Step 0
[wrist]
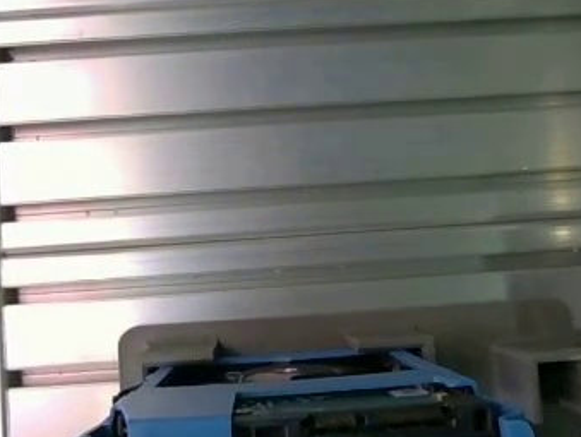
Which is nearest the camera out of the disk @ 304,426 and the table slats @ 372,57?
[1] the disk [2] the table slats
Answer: [1]
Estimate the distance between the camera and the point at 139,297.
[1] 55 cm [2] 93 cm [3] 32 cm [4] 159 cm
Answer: [3]
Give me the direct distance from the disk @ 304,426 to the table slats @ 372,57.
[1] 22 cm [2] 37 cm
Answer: [1]
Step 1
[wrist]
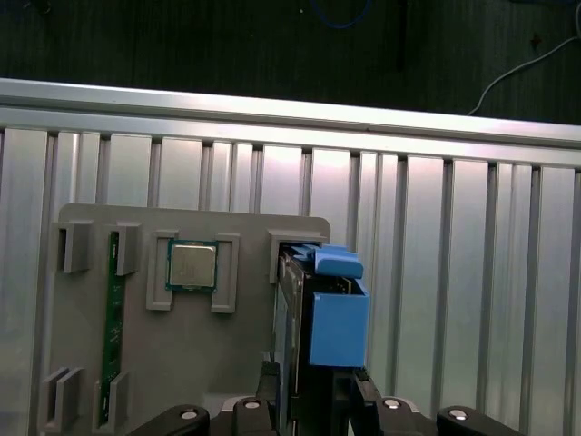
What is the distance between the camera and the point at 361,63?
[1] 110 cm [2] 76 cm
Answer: [1]
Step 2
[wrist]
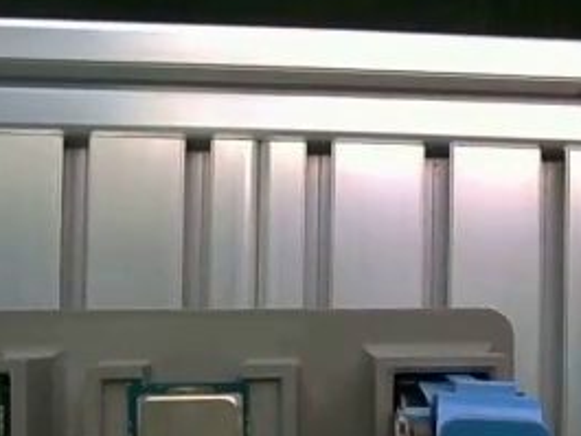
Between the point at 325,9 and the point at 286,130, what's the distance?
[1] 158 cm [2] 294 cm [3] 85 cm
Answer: [3]
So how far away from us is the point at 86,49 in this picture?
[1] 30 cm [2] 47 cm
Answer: [1]
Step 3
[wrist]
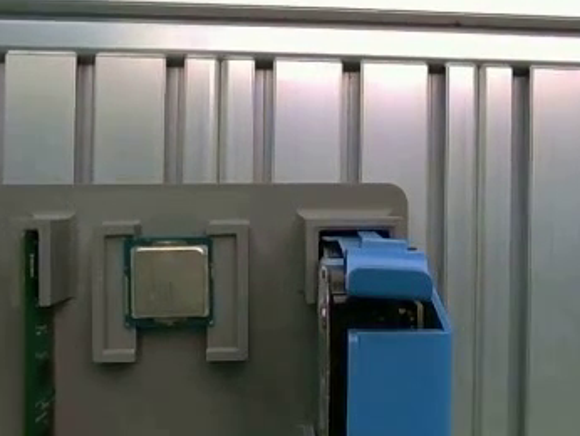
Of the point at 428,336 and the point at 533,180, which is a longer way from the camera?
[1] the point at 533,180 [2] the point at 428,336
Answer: [1]
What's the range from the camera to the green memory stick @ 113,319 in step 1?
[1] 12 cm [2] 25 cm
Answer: [2]
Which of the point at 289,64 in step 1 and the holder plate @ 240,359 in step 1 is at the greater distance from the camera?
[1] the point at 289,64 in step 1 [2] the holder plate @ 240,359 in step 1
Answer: [1]
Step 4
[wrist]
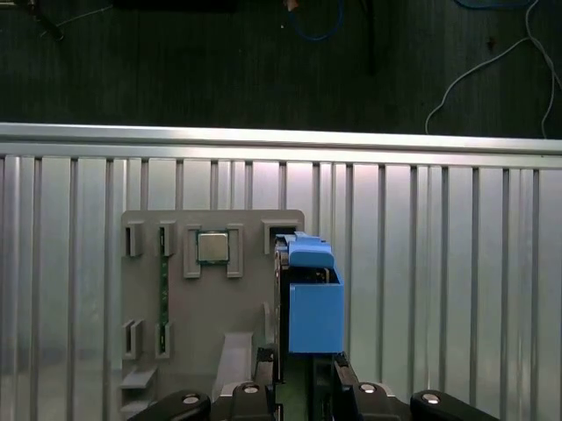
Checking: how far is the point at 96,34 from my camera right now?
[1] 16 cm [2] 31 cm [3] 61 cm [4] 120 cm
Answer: [4]
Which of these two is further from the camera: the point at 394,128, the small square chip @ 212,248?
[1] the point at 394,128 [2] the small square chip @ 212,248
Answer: [1]
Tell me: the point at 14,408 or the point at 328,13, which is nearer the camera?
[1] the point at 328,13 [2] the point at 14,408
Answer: [2]
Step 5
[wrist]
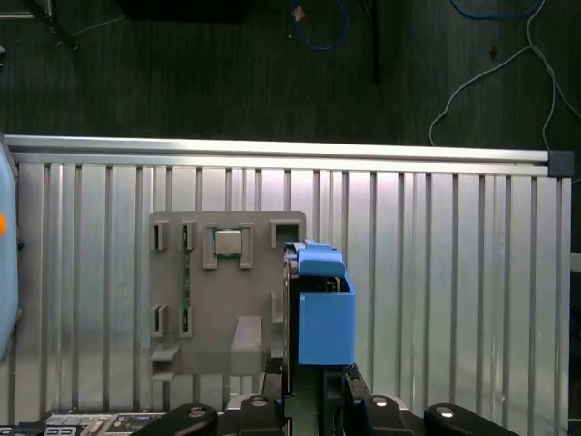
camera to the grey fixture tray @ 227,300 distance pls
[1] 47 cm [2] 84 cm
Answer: [1]
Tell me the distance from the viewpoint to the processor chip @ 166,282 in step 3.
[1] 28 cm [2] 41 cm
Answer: [1]
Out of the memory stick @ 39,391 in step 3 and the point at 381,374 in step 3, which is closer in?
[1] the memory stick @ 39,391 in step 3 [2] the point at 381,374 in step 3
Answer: [2]
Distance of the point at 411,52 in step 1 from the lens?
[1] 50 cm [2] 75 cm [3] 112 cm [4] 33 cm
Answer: [3]
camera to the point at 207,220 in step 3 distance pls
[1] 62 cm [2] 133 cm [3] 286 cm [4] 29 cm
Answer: [4]
